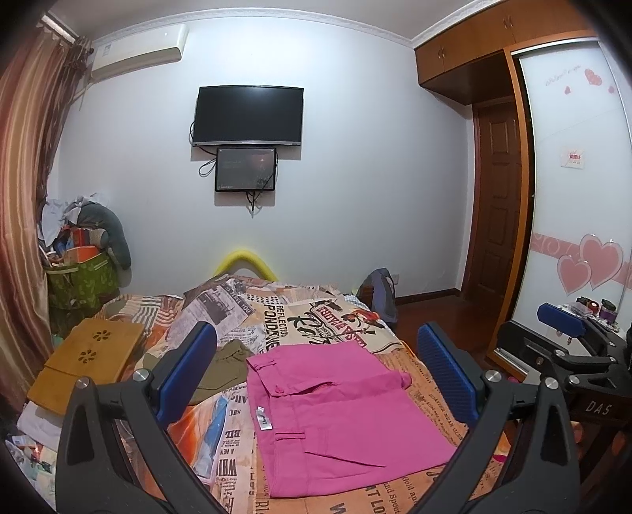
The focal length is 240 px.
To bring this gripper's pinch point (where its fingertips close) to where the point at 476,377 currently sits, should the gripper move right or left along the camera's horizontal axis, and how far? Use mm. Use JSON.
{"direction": "right", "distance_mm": 61}

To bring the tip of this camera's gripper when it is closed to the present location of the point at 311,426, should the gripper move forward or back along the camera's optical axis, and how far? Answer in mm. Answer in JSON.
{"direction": "forward", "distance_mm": 195}

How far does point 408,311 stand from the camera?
6.574 ft

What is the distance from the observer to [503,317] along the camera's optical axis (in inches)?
44.15

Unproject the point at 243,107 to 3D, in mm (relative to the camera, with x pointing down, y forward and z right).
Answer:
(-968, 1336, -482)

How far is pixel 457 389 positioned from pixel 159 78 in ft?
6.92

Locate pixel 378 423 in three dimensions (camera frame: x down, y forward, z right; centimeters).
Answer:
(29.6, 34.4, 10.8)

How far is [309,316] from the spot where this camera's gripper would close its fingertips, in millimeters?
714

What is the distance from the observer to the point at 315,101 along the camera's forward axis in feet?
4.97

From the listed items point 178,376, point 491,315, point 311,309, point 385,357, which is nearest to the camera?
point 178,376

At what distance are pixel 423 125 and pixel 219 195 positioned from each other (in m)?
1.79

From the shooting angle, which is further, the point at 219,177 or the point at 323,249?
the point at 323,249

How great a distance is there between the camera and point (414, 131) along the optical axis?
1.78 metres

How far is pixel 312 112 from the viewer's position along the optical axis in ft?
5.04

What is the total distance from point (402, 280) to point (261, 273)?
4.055ft

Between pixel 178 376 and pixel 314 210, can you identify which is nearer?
pixel 178 376

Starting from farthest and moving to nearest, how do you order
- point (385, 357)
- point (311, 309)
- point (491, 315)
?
point (491, 315) > point (311, 309) > point (385, 357)

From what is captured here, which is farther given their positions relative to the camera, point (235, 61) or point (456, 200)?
point (456, 200)

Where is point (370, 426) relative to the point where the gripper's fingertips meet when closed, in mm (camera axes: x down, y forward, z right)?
(259, 203, 92)

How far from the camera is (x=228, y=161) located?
140.4 centimetres

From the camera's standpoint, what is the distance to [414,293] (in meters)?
2.18

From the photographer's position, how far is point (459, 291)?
227.1 centimetres

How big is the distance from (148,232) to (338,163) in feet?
4.80

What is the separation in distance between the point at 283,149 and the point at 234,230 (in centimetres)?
65.1

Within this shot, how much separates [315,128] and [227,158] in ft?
2.14

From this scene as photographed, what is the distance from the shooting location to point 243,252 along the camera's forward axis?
1.62 metres

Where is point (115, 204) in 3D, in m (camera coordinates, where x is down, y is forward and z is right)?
(-0.366, 1.282, -1.462)
